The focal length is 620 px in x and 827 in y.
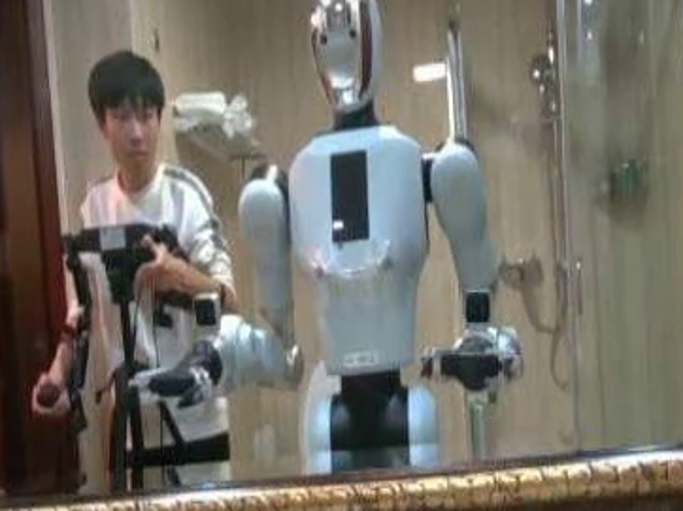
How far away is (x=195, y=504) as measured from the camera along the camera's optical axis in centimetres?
53.8

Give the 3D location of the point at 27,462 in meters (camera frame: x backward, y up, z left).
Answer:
(-2.120, -0.522, 1.036)

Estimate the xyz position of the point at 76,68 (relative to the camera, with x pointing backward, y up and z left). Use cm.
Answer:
(-226.1, 47.1, 89.1)

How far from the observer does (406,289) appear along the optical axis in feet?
3.870

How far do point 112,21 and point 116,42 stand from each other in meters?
0.054

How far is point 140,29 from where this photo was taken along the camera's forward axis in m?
2.302

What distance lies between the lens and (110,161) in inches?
87.13

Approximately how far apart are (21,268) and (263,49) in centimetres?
144.3

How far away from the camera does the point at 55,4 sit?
2286 millimetres

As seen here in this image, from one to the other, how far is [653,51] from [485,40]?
2.390 feet

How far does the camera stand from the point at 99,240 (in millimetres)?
1766

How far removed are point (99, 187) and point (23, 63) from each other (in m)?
0.516

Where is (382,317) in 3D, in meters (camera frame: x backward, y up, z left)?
(-1.169, -0.088, -0.082)

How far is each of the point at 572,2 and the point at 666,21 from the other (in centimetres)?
35.2

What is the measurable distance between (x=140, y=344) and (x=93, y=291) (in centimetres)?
19.4

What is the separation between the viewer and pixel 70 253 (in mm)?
1807

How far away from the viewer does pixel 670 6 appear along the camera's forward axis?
2.149m

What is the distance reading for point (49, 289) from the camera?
213.5 centimetres

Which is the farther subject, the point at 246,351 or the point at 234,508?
the point at 246,351
